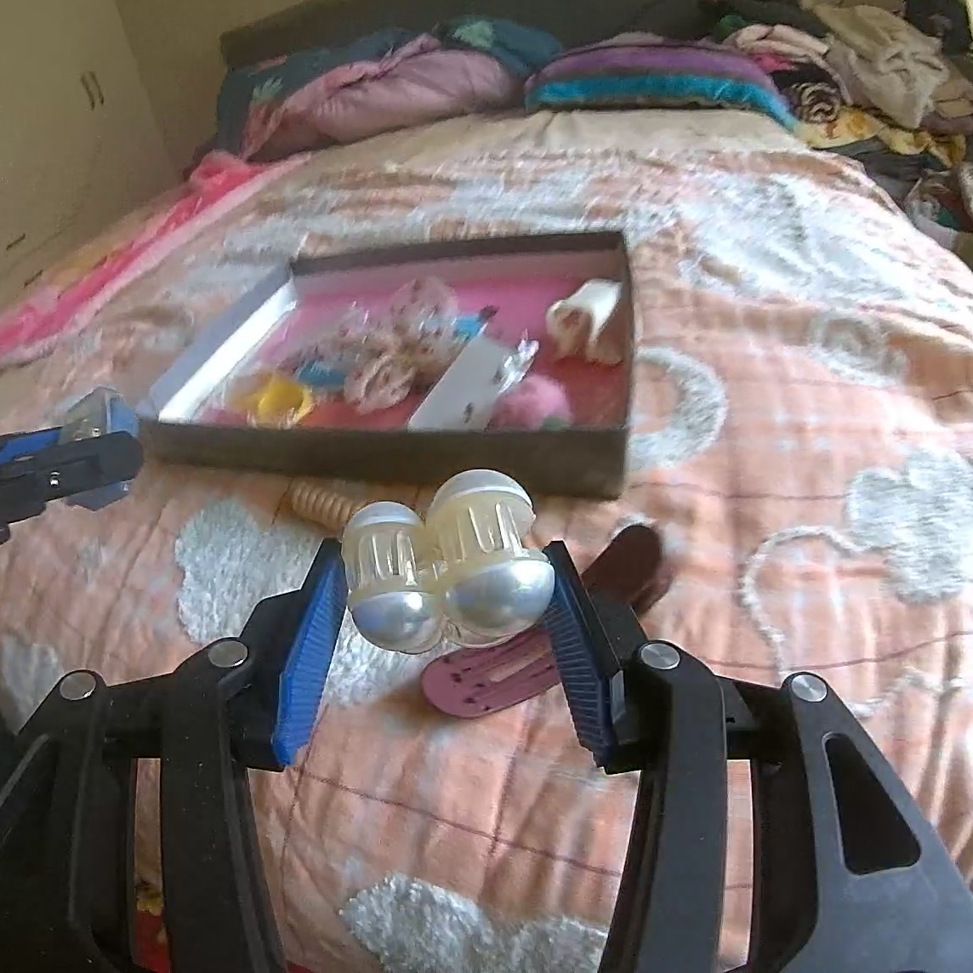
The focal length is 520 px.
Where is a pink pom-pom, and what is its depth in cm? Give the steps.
Location: (539, 402)
Endpoints: (497, 401), (568, 401)
Apparent span = 568 − 497 = 71 px
True span ≈ 3.2 cm
Depth = focal length × true span / apparent span = 520 × 3.2 / 71 = 23.4 cm
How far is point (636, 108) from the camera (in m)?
0.96
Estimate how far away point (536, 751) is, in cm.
15.4
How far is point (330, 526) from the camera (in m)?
0.25
